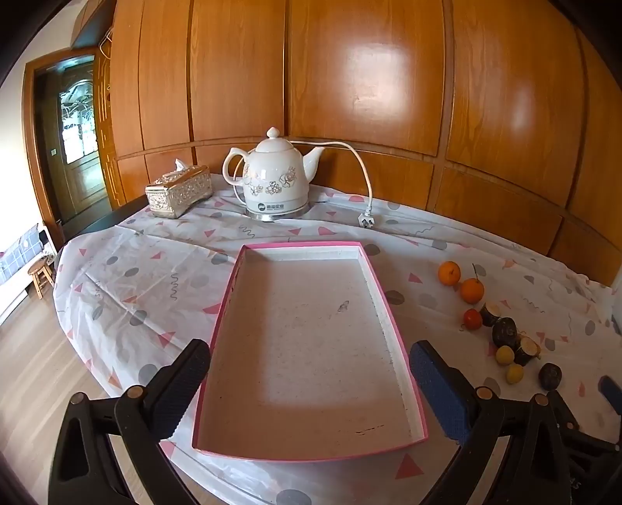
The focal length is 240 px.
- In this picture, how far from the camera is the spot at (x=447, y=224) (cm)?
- Looking through the camera, the spot at (x=447, y=224) is about 47.5 centimetres away.
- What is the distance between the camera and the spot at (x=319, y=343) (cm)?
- The spot at (x=319, y=343) is at a depth of 24.9 centimetres.
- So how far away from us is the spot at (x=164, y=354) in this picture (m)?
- From where the picture was taken, the spot at (x=164, y=354) is about 0.226 metres away.
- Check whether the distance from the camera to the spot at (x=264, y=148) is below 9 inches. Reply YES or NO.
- NO.
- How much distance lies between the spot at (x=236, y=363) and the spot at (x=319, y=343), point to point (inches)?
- The spot at (x=319, y=343) lies at a distance from the spot at (x=236, y=363) of about 3.6 inches.
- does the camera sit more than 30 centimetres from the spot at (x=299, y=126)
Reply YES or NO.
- YES.
